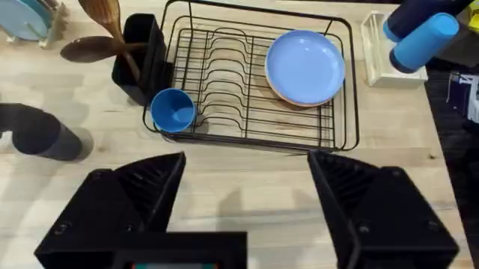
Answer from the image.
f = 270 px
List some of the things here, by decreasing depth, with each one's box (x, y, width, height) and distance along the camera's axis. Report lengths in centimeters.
1. black wire dish rack: [143, 0, 216, 151], 65.0 cm
2. white wooden tray: [361, 11, 67, 77], 61.5 cm
3. blue plate: [265, 30, 80, 76], 61.1 cm
4. blue cup: [389, 13, 71, 60], 57.1 cm
5. blue cup: [150, 88, 45, 44], 55.5 cm
6. black utensil holder: [112, 13, 59, 92], 53.2 cm
7. wooden spoon: [61, 36, 86, 27], 38.0 cm

